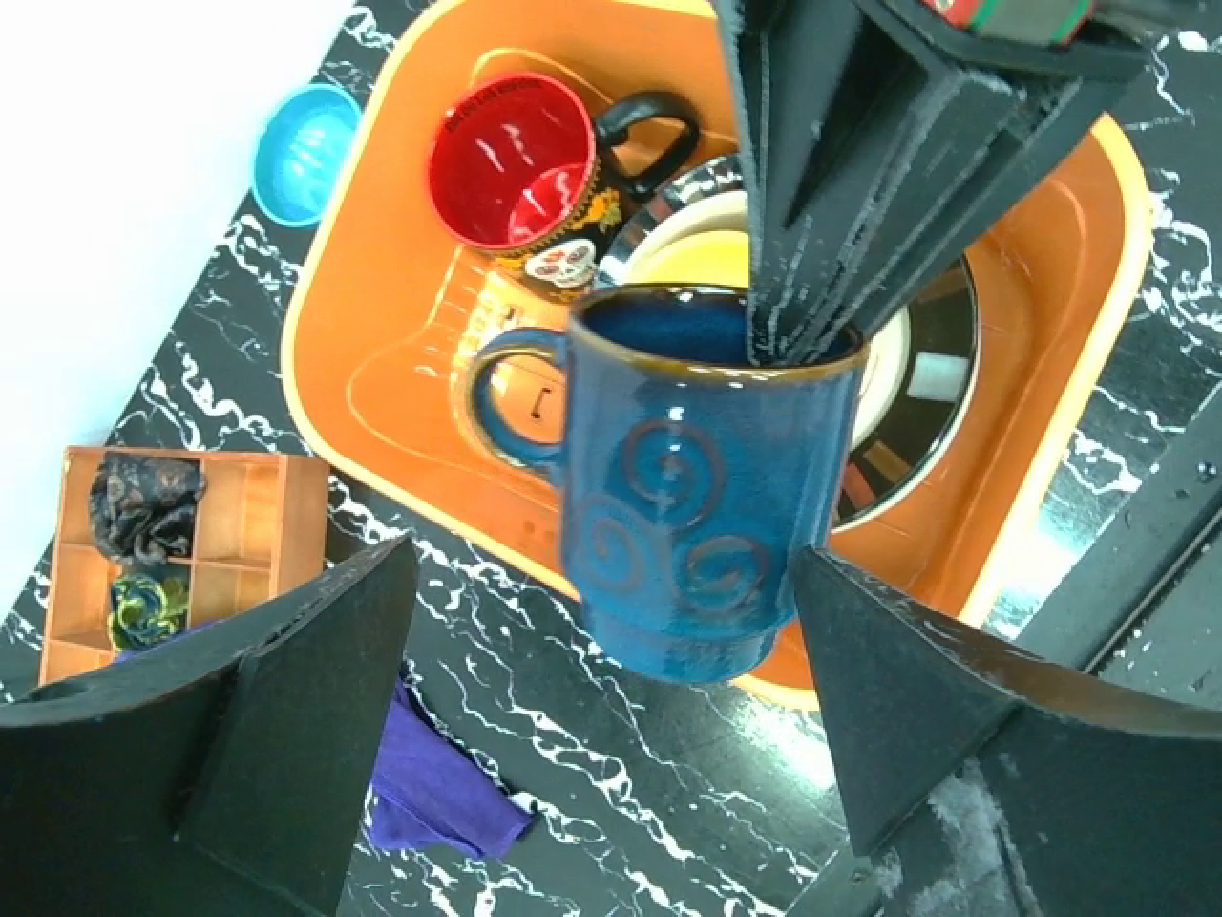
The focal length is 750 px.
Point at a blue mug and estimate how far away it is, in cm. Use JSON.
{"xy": [695, 507], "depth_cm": 14.1}
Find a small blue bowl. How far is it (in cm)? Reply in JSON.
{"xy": [306, 149], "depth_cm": 62.1}
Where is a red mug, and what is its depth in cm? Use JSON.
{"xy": [512, 161], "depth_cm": 47.5}
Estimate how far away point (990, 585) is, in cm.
28.2
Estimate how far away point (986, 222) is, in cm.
15.2
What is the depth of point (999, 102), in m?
0.121
